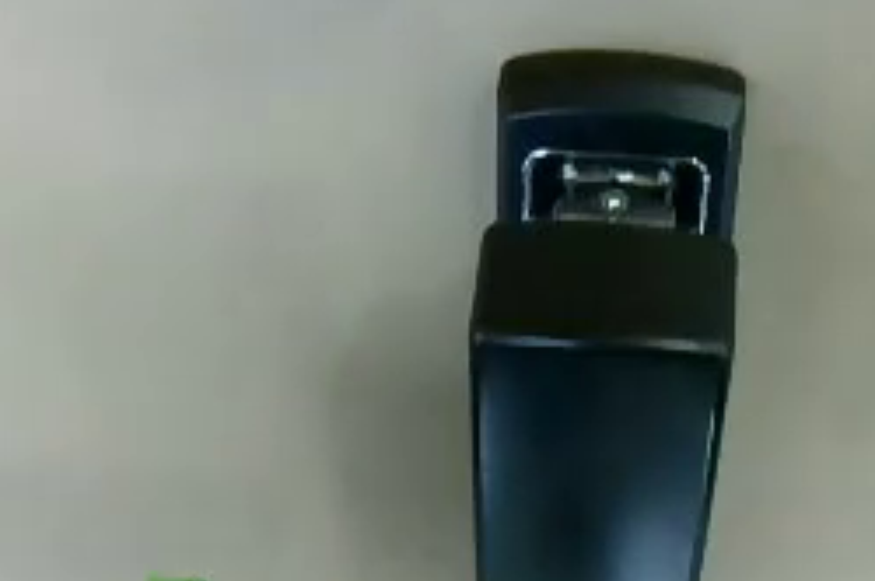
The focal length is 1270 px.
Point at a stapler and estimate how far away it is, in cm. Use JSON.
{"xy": [610, 442], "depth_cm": 13.1}
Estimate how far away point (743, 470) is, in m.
0.199
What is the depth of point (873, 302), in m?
0.182
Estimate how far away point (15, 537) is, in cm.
22.3
